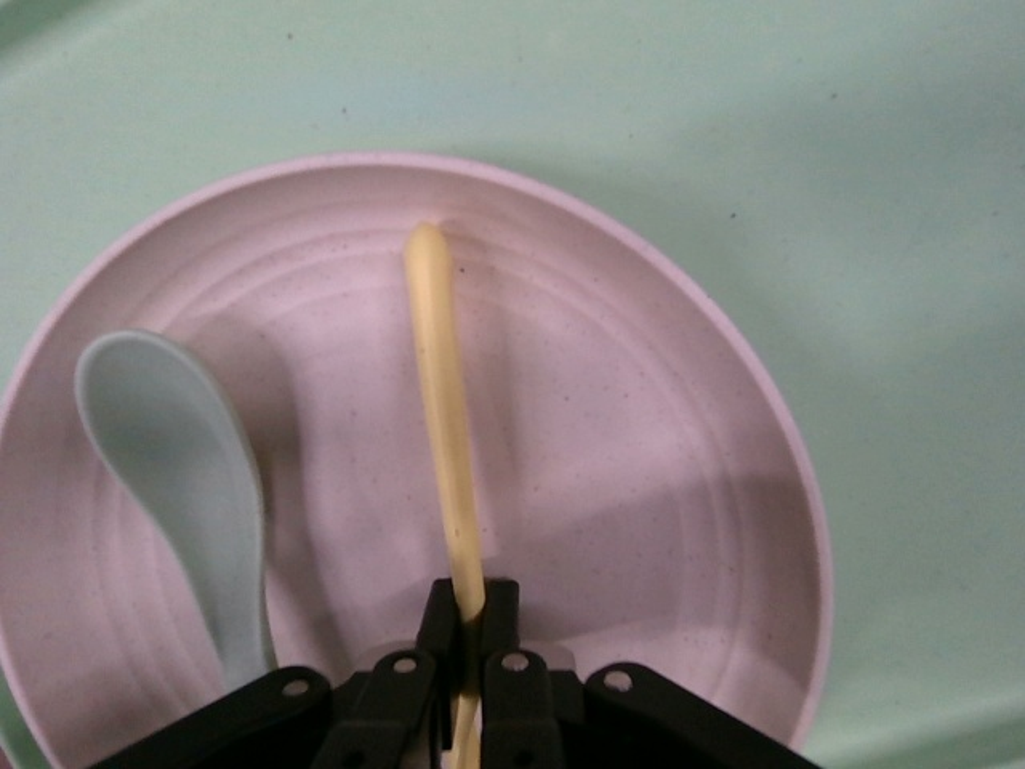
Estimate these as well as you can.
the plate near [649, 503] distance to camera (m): 0.157
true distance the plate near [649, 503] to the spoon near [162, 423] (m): 0.121
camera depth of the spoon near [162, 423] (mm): 149
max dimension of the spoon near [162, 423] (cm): 7.8
